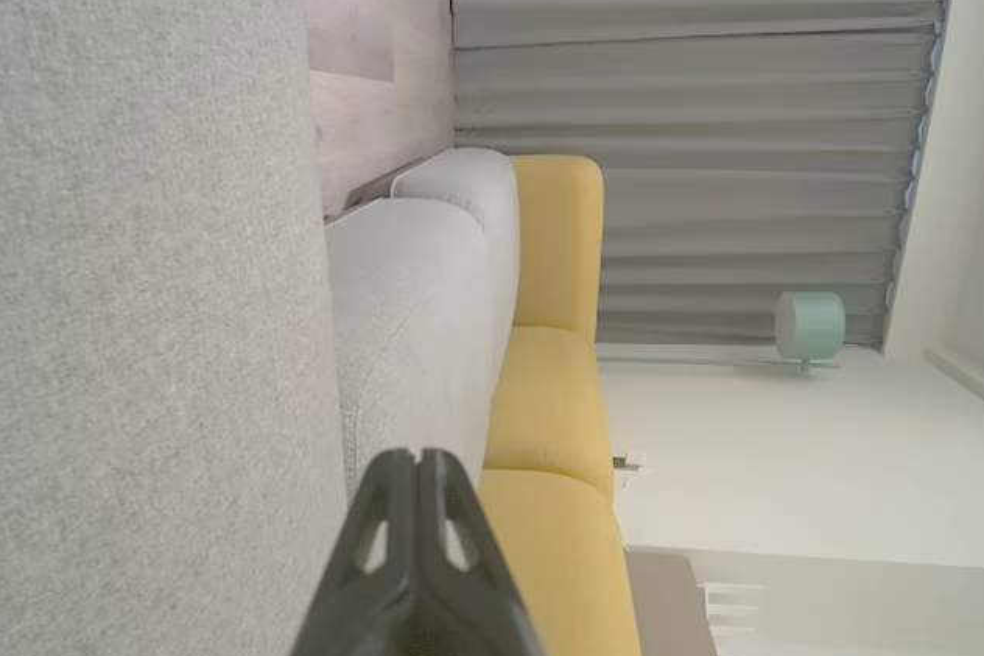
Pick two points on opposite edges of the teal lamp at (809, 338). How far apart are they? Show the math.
Physical span ~ 32.1 cm
Edge pixels: (809, 292), (809, 371)
Span in the image = 371 - 292 = 79 px
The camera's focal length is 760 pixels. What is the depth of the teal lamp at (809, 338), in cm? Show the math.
Depth = focal length * physical span / span in the image = 760 * 32.1 / 79 = 308.8 cm
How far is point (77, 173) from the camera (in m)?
0.169
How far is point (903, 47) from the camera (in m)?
2.959
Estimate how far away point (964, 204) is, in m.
2.992
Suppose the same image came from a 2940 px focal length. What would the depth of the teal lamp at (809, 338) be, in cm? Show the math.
Depth = focal length * physical span / span in the image = 2940 * 32.1 / 79 = 1194.6 cm
